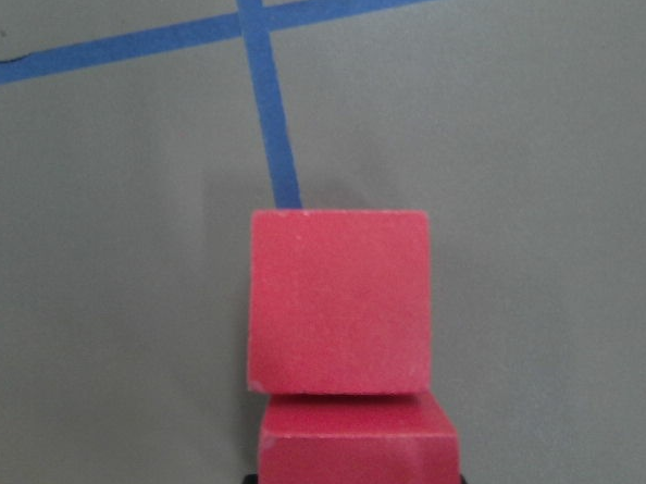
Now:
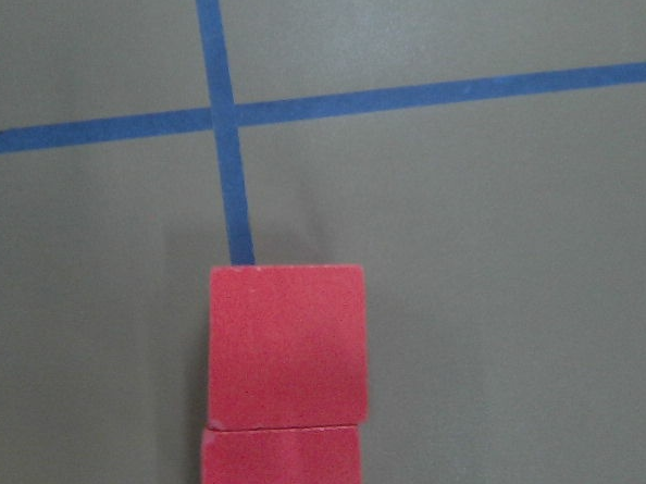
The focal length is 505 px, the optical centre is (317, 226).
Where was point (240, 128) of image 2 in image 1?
[272, 33]
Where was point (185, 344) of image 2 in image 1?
[229, 268]
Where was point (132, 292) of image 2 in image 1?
[169, 216]
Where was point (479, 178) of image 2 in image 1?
[546, 70]
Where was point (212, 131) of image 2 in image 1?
[242, 38]
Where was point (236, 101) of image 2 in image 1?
[265, 3]
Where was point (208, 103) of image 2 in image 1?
[235, 8]
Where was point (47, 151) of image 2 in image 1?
[71, 74]
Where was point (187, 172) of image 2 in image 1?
[218, 85]
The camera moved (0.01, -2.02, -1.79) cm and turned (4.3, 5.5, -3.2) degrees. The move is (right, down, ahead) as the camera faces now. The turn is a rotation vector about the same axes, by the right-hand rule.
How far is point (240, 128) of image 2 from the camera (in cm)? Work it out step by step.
Same point in image 1: (272, 33)
Lens distortion: small
Without the rotation = (272, 33) rotated by (-4.3, -5.5, 3.2) degrees = (234, 70)
Parallax in y = 70 - 128 = -58 px
Pixels from centre = 70 - 226 = -156 px
Depth = (focal length · move down - pixels from centre · move ahead) / parallax = (505 · (-2.02) - (-156) · (-1.79)) / (-58) = (-1020.1 - 279.24) / (-58) = -1299.34 / (-58) = 22.4 cm
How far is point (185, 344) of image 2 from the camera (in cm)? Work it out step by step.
Same point in image 1: (229, 268)
Lens distortion: small
Without the rotation = (229, 268) rotated by (-4.3, -5.5, 3.2) degrees = (174, 301)
Parallax in y = 301 - 344 = -43 px
Pixels from centre = 301 - 226 = 75 px
Depth = (focal length · move down - pixels from centre · move ahead) / parallax = (505 · (-2.02) - 75 · (-1.79)) / (-43) = (-1020.1 - (-134.25)) / (-43) = -885.85 / (-43) = 20.6 cm
